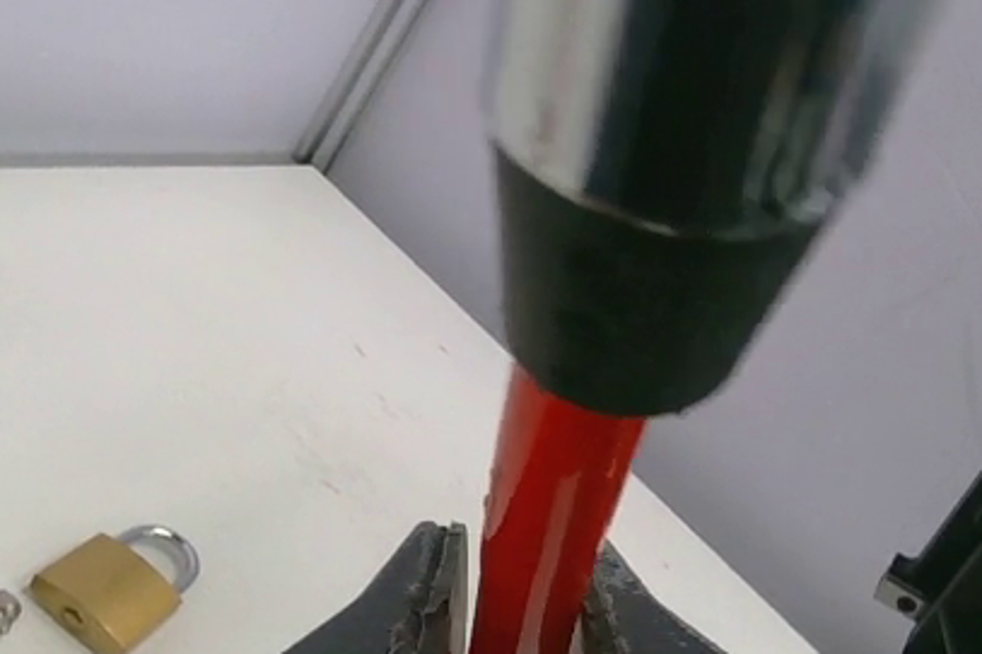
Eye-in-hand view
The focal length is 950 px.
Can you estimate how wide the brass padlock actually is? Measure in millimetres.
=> 47 millimetres
